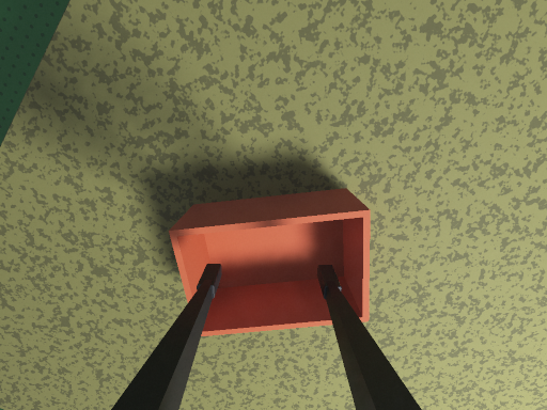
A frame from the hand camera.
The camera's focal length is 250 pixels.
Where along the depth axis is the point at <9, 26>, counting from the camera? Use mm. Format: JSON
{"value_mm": 764}

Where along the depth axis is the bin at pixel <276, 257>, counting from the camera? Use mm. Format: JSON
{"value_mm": 255}

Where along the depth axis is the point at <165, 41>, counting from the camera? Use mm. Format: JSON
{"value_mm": 196}

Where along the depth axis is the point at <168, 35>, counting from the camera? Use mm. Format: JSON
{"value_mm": 195}

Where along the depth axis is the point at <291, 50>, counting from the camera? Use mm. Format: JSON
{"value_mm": 199}

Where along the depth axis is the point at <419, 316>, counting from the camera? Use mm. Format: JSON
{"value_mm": 283}

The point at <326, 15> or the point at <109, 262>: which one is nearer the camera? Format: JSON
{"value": "point at <326, 15>"}

